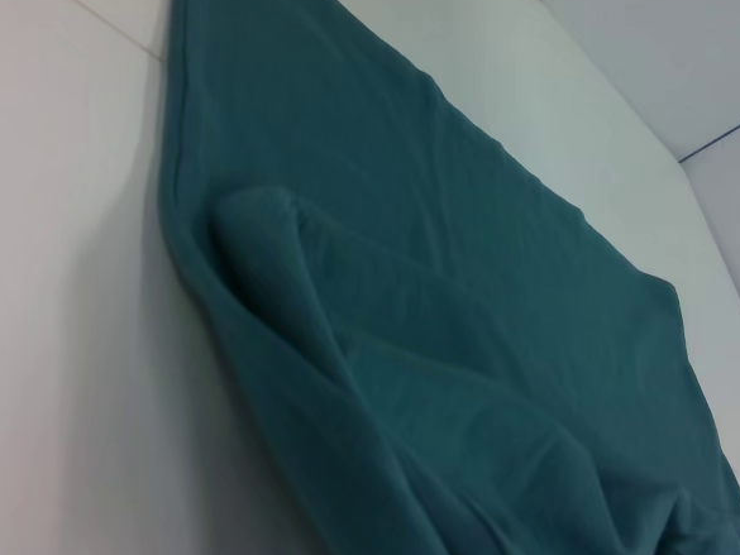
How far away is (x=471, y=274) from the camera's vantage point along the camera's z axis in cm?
42.4

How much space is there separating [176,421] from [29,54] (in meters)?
0.131

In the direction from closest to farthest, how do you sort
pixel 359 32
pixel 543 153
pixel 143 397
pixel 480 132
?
pixel 143 397, pixel 359 32, pixel 480 132, pixel 543 153

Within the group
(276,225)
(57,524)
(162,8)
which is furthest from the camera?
(162,8)

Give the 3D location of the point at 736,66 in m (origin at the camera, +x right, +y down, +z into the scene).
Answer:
(0.473, -0.273, 1.007)

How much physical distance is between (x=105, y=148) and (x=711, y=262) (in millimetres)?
860

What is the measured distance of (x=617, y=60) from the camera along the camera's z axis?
3.251ft

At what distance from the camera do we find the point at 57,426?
199mm

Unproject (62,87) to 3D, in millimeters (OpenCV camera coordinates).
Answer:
(-102, -63, 261)

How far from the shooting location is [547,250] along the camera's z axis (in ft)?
1.748

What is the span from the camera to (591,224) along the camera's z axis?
64.6cm

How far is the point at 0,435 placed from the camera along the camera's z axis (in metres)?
0.186

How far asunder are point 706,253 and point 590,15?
0.324m

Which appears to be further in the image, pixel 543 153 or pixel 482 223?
pixel 543 153

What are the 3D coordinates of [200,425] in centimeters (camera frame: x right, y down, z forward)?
(-5.1, 4.5, 23.4)

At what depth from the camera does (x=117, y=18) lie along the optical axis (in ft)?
0.990

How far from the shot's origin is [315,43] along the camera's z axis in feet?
1.365

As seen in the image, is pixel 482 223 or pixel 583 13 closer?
pixel 482 223

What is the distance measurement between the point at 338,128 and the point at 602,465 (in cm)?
23.1

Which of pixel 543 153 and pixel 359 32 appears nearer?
pixel 359 32

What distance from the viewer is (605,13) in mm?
942

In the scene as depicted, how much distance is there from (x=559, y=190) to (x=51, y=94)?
1.477 ft

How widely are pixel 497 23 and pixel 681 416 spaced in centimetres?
39.4
